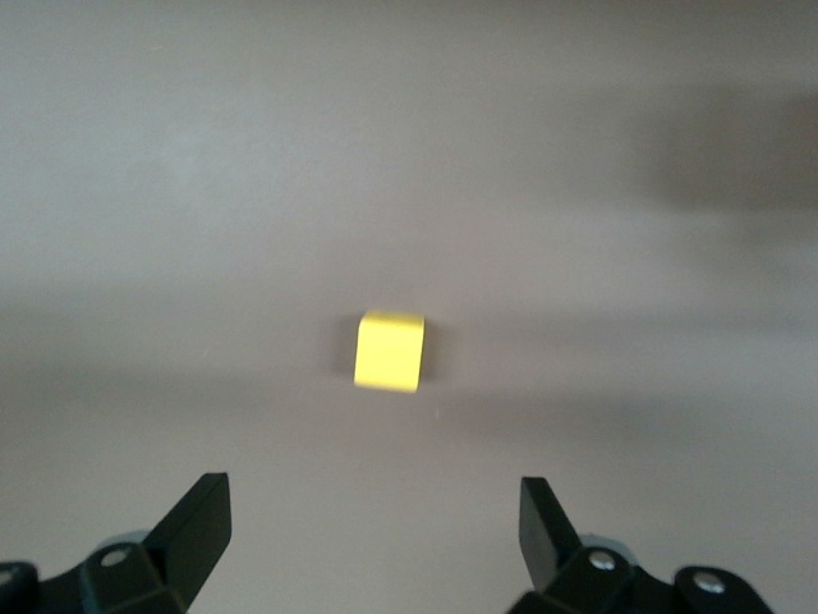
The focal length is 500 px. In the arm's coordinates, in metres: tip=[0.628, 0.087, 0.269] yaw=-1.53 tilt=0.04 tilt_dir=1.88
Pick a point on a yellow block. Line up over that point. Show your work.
Yellow block: at (390, 352)
Going straight down, the gripper lands at: (407, 350)
Error right in the image ≈ -0.013 m
Error up in the image ≈ -0.001 m
Image right, in the arm's axes = (cos(yaw), sin(yaw)) = (cos(-1.53), sin(-1.53)) = (0.041, -0.999)
Image up, in the arm's axes = (-sin(yaw), cos(yaw)) = (0.999, 0.041)
Move = error right · image right + error up · image up = -0.013 · (0.041, -0.999) + (-0.001) · (0.999, 0.041) = (-0.002, 0.013) m
New position = tip + move = (0.628, 0.087) + (-0.002, 0.013) = (0.626, 0.100) m
Distance to move = √((-0.002)² + 0.013²) = 0.013 m
Lined up already (within 0.02 m)? 0.013 < 0.02, so yes
